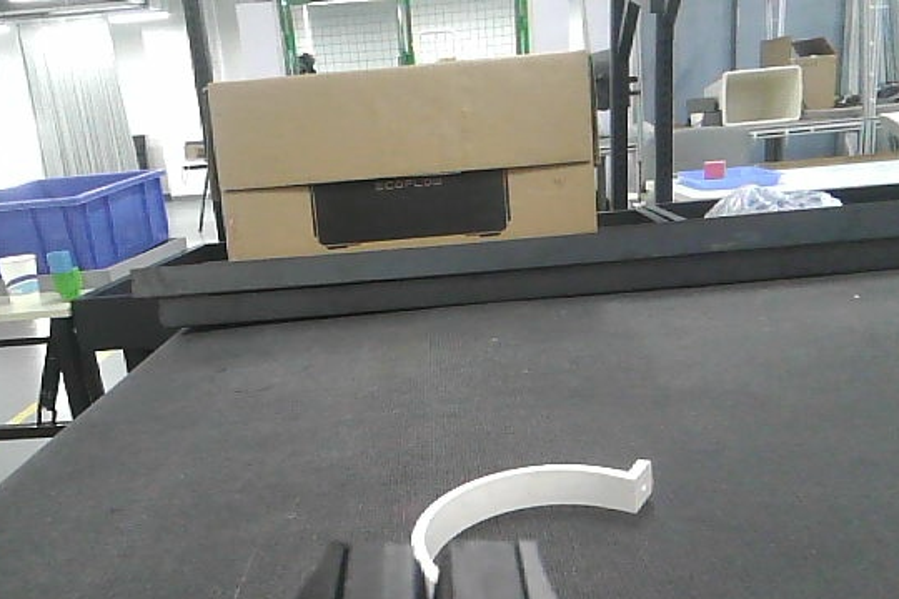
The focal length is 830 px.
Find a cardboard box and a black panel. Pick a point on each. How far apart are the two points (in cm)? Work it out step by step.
Cardboard box: at (402, 115), depth ≈ 99.9 cm
Black panel: at (405, 208), depth ≈ 102.8 cm
Offset across the image ≈ 10.7 cm
Depth offset = 102.8 - 99.9 = 2.9 cm
Distance = sqrt(offset across the image^2 + depth offset^2) = sqrt(10.7^2 + 2.9^2) = 11.1 cm
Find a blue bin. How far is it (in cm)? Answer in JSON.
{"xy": [42, 215], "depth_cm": 161.3}
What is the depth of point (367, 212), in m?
1.03
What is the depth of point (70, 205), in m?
1.59
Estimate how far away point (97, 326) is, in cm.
148.3
